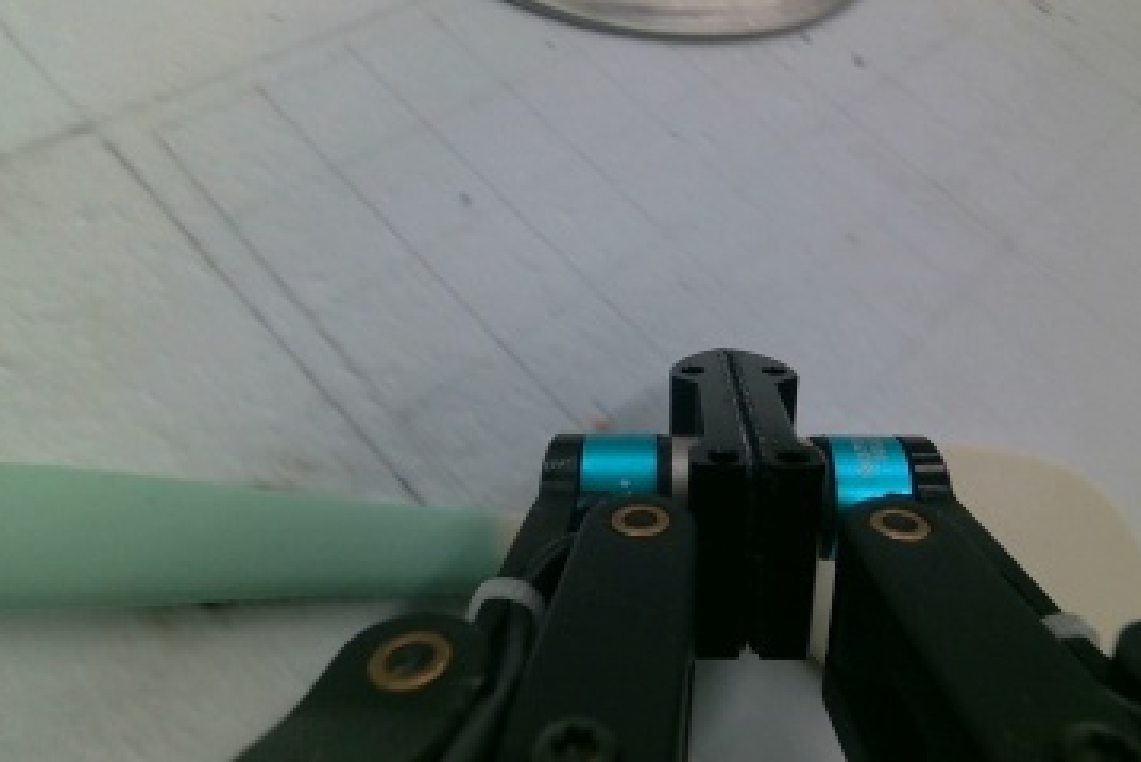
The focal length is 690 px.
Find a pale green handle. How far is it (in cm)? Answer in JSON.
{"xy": [224, 527], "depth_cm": 8.9}
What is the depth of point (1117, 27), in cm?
20.2
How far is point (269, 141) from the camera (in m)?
0.124
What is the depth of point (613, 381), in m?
0.116
